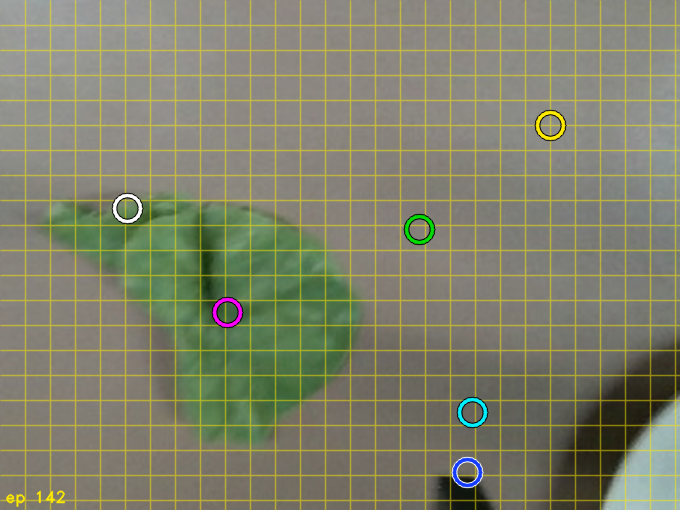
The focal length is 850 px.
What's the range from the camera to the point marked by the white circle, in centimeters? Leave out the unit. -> 36.5
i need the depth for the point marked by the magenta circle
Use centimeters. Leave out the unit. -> 37.0
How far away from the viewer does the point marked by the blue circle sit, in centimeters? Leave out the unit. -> 40.5
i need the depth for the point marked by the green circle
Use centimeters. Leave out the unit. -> 38.1
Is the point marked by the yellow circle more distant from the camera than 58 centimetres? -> no
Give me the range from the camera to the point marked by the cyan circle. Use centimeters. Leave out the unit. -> 39.9
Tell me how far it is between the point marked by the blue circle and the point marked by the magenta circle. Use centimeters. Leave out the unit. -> 13.5
